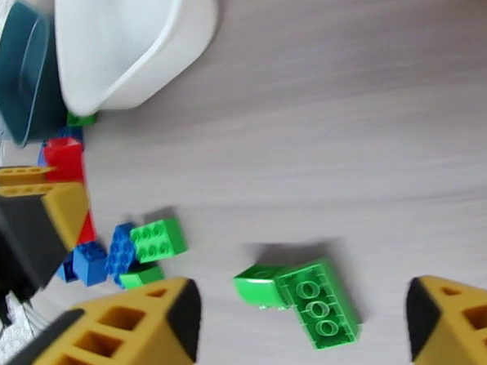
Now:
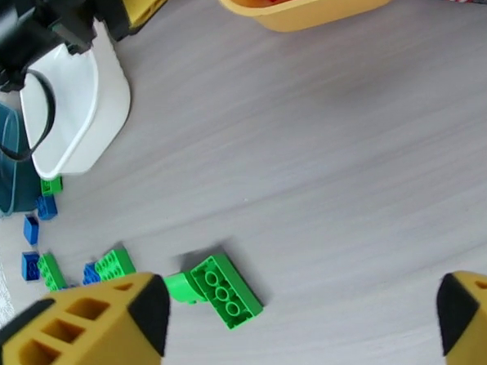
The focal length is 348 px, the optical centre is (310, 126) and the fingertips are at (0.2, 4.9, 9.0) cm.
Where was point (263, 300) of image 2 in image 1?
[363, 317]
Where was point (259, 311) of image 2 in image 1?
[358, 334]
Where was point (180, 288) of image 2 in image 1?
[257, 292]
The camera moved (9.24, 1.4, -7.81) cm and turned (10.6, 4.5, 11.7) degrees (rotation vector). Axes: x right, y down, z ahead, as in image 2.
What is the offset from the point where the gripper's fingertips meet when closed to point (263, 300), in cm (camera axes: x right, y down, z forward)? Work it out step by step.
In image 1: (363, 317)
Lens distortion: too large to triangulate
Estimated depth ≈ 26.9 cm
Right of the camera ≈ -4.0 cm
Down from the camera ≈ 15.1 cm
Offset = (right, down, depth) - fingertips = (-4.0, 15.1, 26.9) - (0.2, 4.9, 9.0) = (-4.2, 10.2, 17.9) cm
Would closing now pinch that exact spot? no
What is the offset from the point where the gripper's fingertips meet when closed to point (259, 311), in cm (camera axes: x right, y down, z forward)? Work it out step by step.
In image 1: (358, 334)
Lens distortion: too large to triangulate
Estimated depth ≈ 25.5 cm
Right of the camera ≈ -4.3 cm
Down from the camera ≈ 15.4 cm
Offset = (right, down, depth) - fingertips = (-4.3, 15.4, 25.5) - (0.2, 4.9, 9.0) = (-4.5, 10.5, 16.5) cm
Would closing now pinch that exact spot? no
